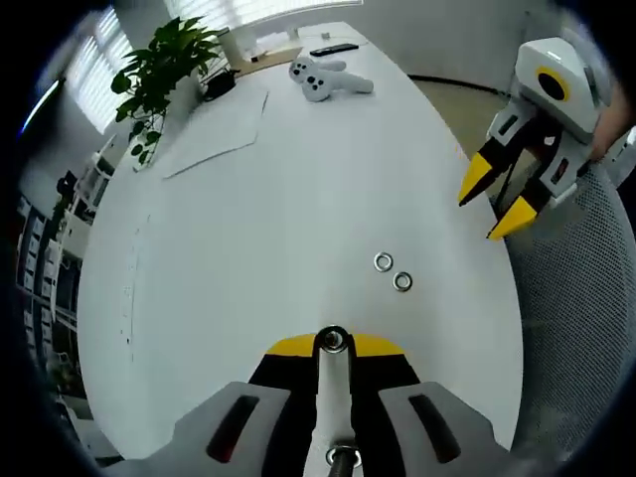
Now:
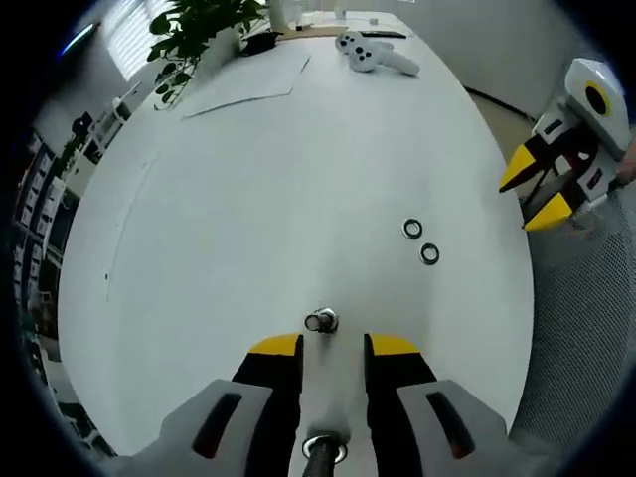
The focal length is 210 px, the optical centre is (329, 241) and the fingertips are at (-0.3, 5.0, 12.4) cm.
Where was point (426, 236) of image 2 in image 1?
[397, 266]
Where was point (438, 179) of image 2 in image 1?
[403, 204]
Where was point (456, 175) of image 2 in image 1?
[419, 195]
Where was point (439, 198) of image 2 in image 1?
[406, 224]
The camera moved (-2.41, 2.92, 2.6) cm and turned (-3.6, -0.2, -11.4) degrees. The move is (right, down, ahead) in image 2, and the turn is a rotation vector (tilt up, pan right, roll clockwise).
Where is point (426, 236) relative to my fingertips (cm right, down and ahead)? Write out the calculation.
In image 1: (397, 266)
Lens distortion: too large to triangulate
Depth ≈ 17.9 cm
Right of the camera ≈ 8.9 cm
Down from the camera ≈ -0.5 cm
From the fingertips = (right, down, depth) - fingertips = (8.9, -0.5, 17.9) - (-0.3, 5.0, 12.4) = (9.2, -5.5, 5.5) cm
Would the fingertips close on that exact spot? no
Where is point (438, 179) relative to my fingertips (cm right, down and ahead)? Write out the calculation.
In image 1: (403, 204)
Lens distortion: too large to triangulate
Depth ≈ 19.9 cm
Right of the camera ≈ 11.9 cm
Down from the camera ≈ -6.7 cm
From the fingertips = (right, down, depth) - fingertips = (11.9, -6.7, 19.9) - (-0.3, 5.0, 12.4) = (12.2, -11.7, 7.5) cm
Would the fingertips close on that exact spot? no
